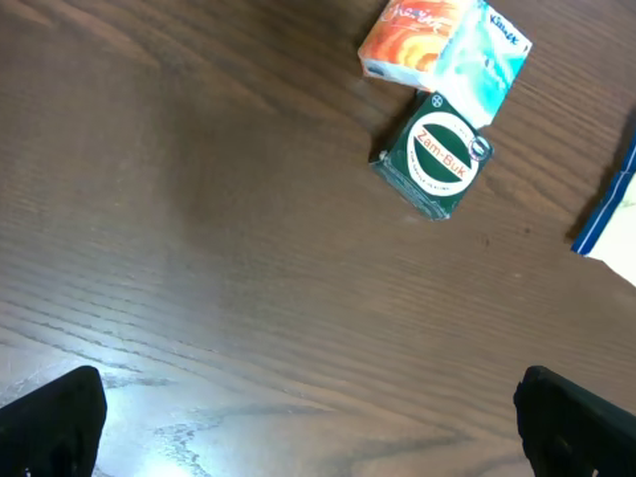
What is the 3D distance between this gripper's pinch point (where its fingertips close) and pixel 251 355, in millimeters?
191

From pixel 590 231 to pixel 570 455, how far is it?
1.078 feet

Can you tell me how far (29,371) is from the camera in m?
0.24

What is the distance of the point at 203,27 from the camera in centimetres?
26.6

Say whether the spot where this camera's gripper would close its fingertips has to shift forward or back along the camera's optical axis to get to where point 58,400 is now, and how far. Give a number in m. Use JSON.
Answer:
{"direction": "back", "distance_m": 0.017}

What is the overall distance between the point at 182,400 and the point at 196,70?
205 millimetres

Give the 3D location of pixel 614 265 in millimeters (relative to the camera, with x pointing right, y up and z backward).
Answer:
(244, -22, -358)

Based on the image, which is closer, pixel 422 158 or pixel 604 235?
pixel 422 158

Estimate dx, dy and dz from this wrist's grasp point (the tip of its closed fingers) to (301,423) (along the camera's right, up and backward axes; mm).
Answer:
(-8, -90, -192)

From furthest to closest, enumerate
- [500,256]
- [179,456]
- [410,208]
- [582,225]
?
[582,225], [500,256], [410,208], [179,456]

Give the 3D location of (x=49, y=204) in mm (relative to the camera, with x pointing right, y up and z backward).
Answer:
(-154, 19, -242)

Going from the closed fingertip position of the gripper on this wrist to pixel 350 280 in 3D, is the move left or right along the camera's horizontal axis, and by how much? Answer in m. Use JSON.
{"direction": "right", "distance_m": 0.025}

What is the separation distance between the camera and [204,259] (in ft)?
0.88

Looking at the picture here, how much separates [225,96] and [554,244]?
0.904 ft

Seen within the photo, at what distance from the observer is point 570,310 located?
352 millimetres

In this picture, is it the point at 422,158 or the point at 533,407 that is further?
the point at 422,158

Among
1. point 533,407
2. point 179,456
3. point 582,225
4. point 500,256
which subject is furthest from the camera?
point 582,225

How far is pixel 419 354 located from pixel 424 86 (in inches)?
7.27

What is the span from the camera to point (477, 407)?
32.7 centimetres

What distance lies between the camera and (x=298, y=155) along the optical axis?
0.934 feet

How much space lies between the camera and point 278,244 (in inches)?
11.07

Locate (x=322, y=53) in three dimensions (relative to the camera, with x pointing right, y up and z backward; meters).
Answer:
(0.003, 0.124, -0.289)

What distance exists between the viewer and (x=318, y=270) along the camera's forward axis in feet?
0.95

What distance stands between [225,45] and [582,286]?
1.083 ft

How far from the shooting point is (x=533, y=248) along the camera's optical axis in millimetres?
341

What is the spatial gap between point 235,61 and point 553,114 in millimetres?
251

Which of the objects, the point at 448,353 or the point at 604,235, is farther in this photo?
the point at 604,235
